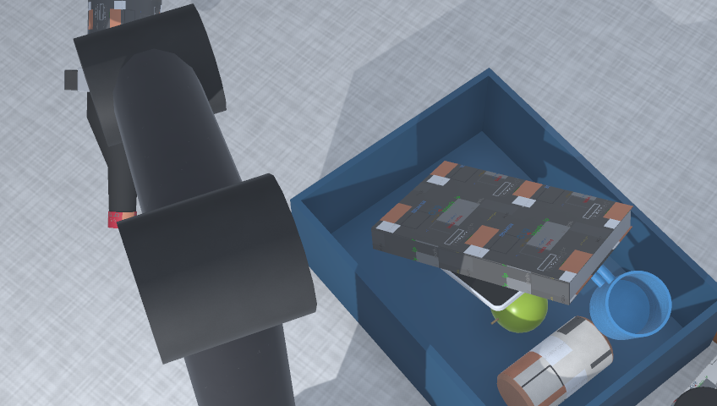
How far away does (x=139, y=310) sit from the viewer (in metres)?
1.547

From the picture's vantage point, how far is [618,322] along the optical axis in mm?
1448

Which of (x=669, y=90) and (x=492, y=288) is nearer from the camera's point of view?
(x=492, y=288)

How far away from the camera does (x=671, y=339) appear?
1.387 metres

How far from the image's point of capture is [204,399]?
36.78 inches

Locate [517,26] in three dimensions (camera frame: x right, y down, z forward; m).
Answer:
(0.214, -0.238, 1.765)

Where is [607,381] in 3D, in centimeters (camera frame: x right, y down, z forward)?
(28.4, 20.4, 148.9)

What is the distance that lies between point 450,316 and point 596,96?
0.378m

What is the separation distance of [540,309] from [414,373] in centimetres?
16.0

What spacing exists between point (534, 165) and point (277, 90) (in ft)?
1.164

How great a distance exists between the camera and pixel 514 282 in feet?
4.437

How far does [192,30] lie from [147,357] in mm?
569

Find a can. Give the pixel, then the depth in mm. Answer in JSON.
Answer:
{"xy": [556, 365], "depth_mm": 1429}

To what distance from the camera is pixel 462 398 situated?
1.373 m

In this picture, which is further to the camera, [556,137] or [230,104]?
[230,104]

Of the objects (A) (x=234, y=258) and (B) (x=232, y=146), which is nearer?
(A) (x=234, y=258)

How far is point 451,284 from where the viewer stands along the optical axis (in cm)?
155.7

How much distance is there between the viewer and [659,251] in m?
1.469
